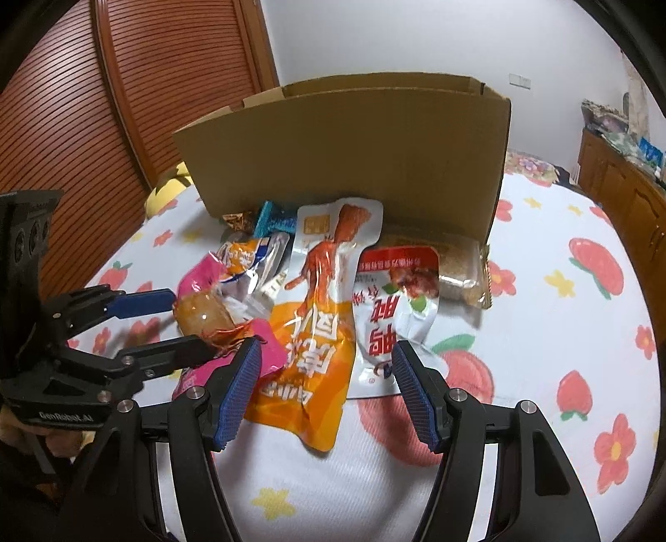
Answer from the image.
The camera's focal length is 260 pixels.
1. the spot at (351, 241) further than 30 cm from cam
nope
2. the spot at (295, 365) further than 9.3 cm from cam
yep
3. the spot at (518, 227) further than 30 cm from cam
nope
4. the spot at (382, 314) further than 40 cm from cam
nope
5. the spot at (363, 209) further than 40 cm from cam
nope
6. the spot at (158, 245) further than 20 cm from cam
yep
